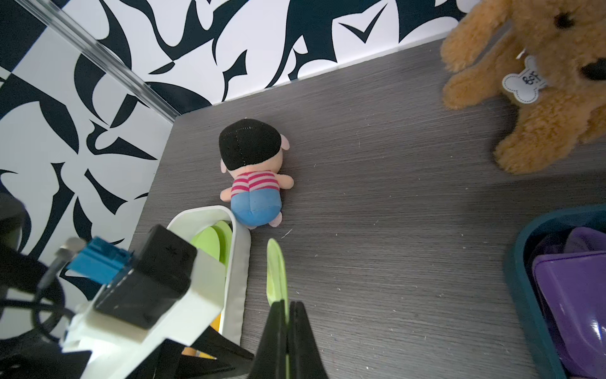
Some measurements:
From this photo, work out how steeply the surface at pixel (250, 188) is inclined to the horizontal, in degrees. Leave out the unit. 13
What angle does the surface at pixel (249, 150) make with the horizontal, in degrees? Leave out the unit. 40
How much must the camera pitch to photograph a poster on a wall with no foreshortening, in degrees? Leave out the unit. 56
